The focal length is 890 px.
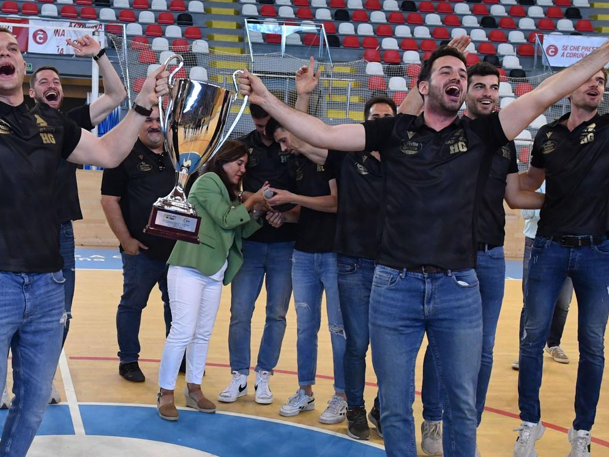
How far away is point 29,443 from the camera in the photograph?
388 centimetres

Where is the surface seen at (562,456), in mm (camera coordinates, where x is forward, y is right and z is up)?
(5697, 1602, -1424)

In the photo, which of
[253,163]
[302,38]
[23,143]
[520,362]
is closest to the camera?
[23,143]

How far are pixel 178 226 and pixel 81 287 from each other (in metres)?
7.33

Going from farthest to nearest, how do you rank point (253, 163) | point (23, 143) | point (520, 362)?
point (253, 163) > point (520, 362) > point (23, 143)

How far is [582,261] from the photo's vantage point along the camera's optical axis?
5.11m

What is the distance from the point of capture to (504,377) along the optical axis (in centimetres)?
787

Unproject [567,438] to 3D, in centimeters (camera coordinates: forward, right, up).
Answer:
(612, 175, -141)

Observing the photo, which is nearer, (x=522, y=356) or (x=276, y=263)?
(x=522, y=356)

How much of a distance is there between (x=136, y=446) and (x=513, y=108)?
2.93 metres

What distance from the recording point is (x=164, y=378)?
5.77m

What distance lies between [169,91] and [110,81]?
47 centimetres

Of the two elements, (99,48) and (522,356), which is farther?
(522,356)

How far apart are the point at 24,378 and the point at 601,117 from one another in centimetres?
343

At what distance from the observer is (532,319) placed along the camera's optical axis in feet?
17.3

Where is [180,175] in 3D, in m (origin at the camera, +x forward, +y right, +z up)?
(4.66, -0.65, 0.28)

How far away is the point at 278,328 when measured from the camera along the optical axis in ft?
21.1

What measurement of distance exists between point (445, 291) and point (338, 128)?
886 millimetres

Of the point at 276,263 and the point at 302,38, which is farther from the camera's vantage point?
the point at 302,38

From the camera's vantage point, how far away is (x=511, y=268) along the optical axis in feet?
51.7

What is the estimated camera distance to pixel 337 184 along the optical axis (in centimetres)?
575

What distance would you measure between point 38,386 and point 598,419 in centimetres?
442

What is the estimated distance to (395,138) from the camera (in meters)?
4.18
